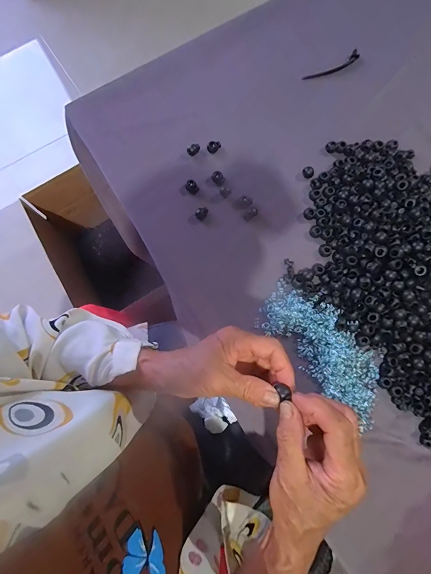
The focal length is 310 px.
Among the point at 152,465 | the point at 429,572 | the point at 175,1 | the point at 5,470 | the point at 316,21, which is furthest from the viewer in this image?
the point at 175,1

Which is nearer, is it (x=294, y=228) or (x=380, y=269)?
(x=380, y=269)

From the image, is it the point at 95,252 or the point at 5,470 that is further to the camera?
the point at 95,252

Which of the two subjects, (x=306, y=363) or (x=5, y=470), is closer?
(x=5, y=470)

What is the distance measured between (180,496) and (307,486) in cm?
15.6

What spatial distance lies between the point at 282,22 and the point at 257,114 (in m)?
0.129

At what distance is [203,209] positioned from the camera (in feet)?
1.375

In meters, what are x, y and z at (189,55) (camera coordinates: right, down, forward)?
(-0.038, -0.337, 0.446)

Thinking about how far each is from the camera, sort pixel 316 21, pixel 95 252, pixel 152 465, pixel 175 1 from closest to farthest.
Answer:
pixel 152 465, pixel 316 21, pixel 95 252, pixel 175 1

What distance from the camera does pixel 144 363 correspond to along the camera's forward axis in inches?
11.28

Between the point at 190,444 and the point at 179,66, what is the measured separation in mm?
526

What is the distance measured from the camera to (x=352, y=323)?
37.7 cm

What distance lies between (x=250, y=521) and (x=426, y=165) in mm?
527

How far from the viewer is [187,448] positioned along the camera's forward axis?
15.18 inches

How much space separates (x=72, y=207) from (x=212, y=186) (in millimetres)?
530

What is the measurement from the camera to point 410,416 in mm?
372

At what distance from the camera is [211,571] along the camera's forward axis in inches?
11.30

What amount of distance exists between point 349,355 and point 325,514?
192 mm

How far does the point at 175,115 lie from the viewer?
0.444m

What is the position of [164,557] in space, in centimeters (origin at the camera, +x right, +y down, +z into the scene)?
(-4.0, 21.5, 24.4)

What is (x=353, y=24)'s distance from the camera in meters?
0.489

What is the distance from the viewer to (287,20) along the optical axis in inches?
18.51

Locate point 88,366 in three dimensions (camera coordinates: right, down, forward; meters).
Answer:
(-0.125, 0.078, 0.302)
